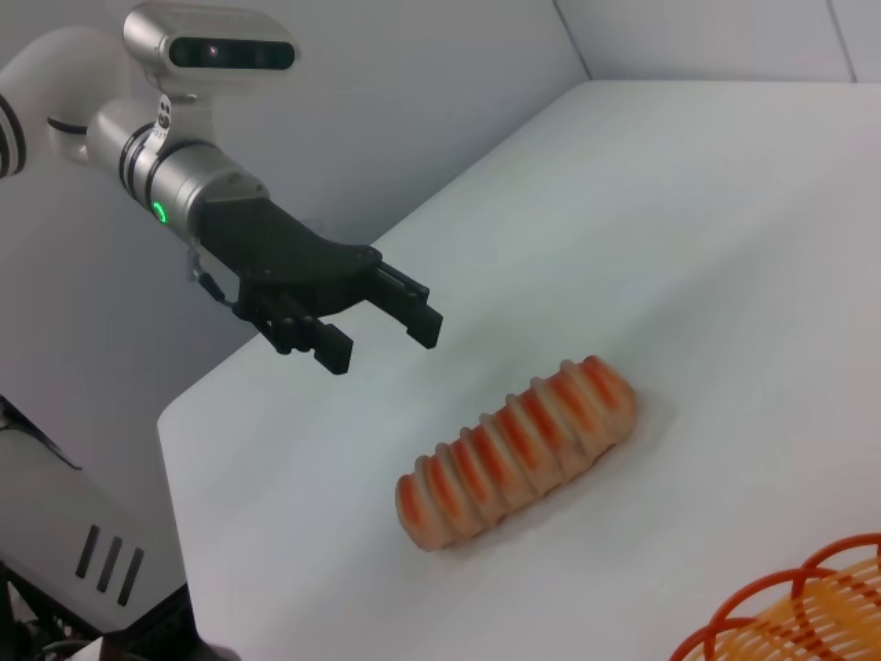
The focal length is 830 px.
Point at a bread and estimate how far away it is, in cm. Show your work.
Position in the image: (548, 433)
Edge pixels: (404, 528), (623, 382)
Span in the image = sqrt((623 - 404)^2 + (528 - 382)^2) = 263 px
True span ≈ 14.0 cm
Distance from the camera = focal length * true span / span in the image = 830 * 14.0 / 263 = 44.2 cm
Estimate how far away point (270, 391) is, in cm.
74.9
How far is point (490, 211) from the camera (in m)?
0.793
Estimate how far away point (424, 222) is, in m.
0.869
